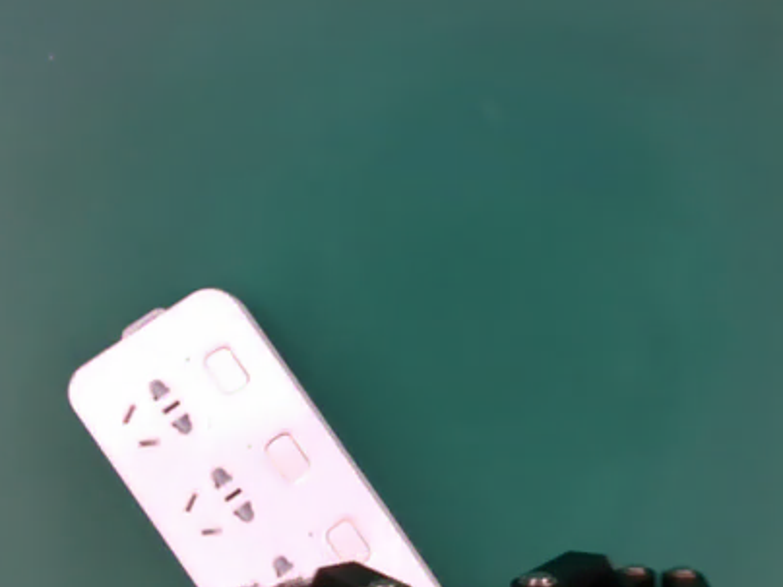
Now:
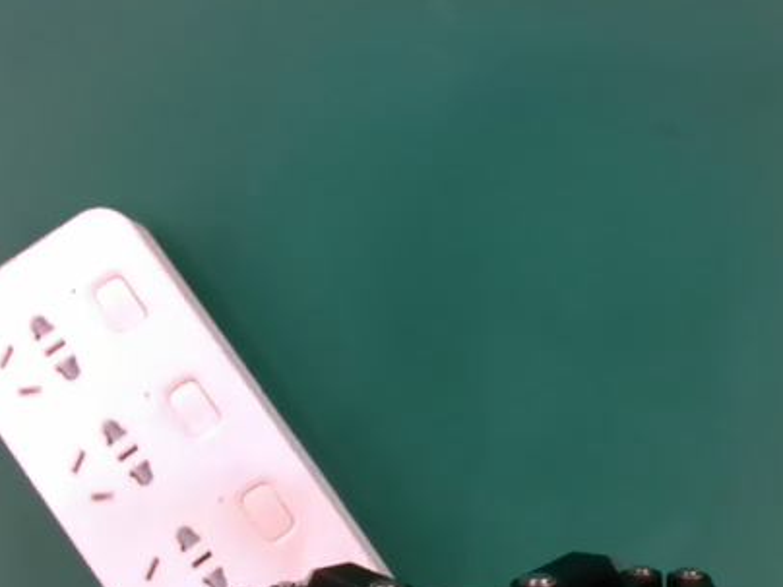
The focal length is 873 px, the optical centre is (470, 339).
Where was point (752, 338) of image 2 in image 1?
[744, 398]
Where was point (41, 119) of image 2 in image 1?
[149, 206]
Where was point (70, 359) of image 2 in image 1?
[184, 416]
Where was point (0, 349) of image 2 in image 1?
[124, 408]
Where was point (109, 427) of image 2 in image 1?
[217, 473]
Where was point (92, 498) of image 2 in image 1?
[202, 533]
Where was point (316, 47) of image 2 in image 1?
[383, 148]
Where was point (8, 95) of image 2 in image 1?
[120, 185]
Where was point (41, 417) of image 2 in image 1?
[159, 464]
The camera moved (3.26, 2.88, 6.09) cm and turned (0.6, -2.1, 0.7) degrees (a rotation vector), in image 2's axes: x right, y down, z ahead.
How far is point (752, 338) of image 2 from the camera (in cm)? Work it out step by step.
In image 1: (744, 398)
Lens distortion: small
With the camera's turn undone = (744, 398) rotated by (-0.6, 2.1, -0.7) degrees = (781, 404)
Shift in y = 404 - 338 = 66 px
Pixels from centre = 404 - 339 = 65 px
Depth = (focal length * move down - pixels from centre * move ahead) / shift = (873 * 2.88 - 65 * 6.09) / 66 = (2514.24 - 395.85) / 66 = 2118.39 / 66 = 32.1 cm
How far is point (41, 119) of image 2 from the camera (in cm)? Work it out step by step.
In image 1: (149, 206)
Lens distortion: small
With the camera's turn undone = (149, 206) rotated by (-0.6, 2.1, -0.7) degrees = (184, 221)
Shift in x = 184 - 41 = 143 px
Pixels from centre = 184 - 470 = -286 px
Depth = (focal length * move right - pixels from centre * move ahead) / shift = (873 * 3.26 - (-286) * 6.09) / 143 = (2845.98 - (-1741.74)) / 143 = 4587.72 / 143 = 32.1 cm
